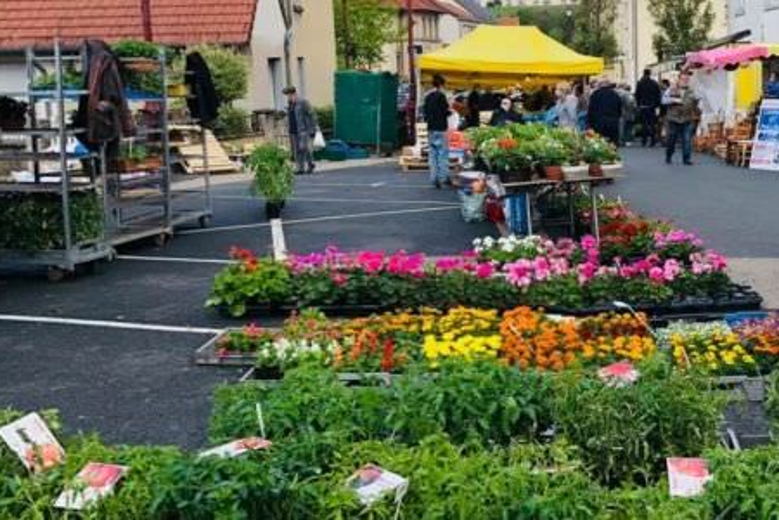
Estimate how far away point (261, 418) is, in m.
4.57
